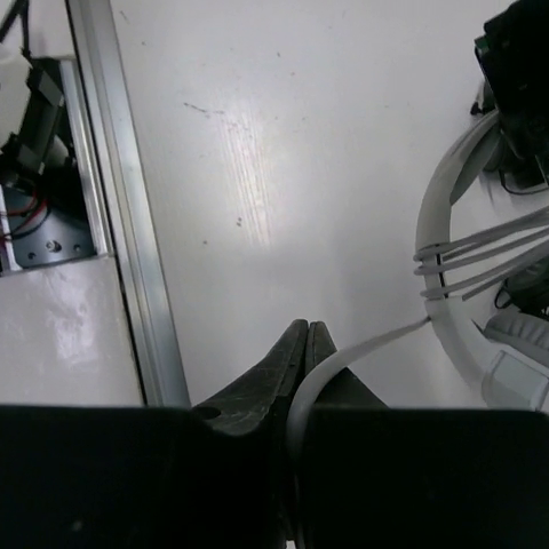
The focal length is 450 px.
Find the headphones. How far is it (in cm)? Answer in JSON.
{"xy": [544, 378], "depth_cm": 22.1}
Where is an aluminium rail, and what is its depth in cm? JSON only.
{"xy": [121, 229], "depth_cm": 44.2}
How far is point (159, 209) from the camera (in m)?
0.450
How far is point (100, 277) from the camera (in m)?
0.428
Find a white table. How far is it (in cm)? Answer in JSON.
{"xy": [293, 149], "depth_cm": 48.1}
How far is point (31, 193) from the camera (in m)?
0.420
